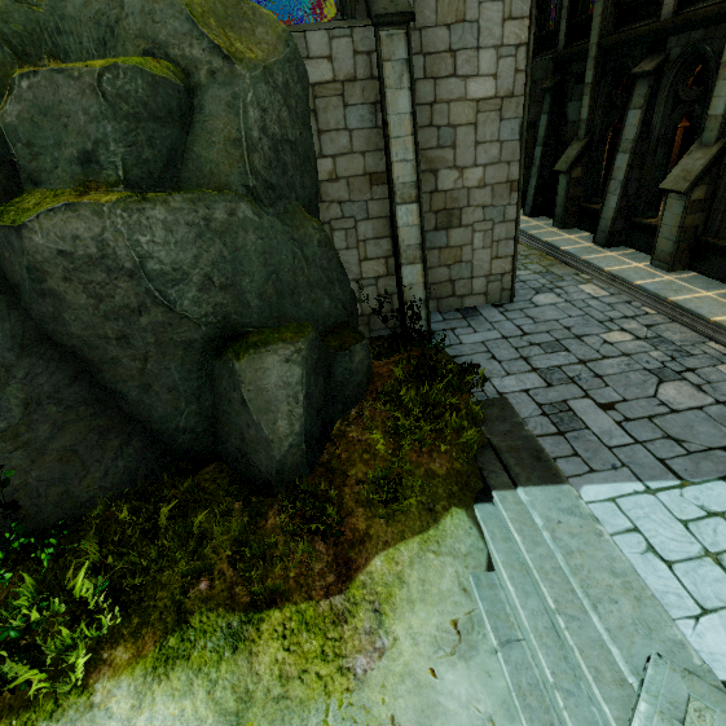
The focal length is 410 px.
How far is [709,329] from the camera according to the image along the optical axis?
26.4ft

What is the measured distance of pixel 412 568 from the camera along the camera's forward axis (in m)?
5.13

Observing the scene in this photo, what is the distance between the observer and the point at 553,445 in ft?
19.7

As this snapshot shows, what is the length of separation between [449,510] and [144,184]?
5624 millimetres

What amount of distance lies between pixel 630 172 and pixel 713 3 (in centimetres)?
370

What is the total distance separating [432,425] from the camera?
19.4 feet

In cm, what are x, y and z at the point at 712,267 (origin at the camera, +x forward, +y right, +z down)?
(969, 850, -234)

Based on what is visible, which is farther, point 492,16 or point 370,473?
point 492,16

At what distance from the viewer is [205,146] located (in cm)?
532

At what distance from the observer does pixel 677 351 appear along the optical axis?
771 centimetres

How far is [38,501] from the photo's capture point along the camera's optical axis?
203 inches

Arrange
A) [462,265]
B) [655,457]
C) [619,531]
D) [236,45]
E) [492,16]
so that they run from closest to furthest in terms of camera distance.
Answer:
1. [619,531]
2. [236,45]
3. [655,457]
4. [492,16]
5. [462,265]

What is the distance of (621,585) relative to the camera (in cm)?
423

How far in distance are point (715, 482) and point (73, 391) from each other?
8.20 metres

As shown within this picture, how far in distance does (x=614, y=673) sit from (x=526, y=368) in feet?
16.4

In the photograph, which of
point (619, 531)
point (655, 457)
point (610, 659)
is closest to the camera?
point (610, 659)

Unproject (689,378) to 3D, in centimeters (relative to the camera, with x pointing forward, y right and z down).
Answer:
(697, 565, 26)

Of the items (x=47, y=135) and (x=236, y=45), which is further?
(x=236, y=45)

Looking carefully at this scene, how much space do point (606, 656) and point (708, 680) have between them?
77 cm

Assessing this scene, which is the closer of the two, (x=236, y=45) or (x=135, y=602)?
(x=135, y=602)

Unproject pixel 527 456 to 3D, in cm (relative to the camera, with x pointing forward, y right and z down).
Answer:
(588, 236, 132)

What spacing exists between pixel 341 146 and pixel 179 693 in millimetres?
8299

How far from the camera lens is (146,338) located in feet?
16.9
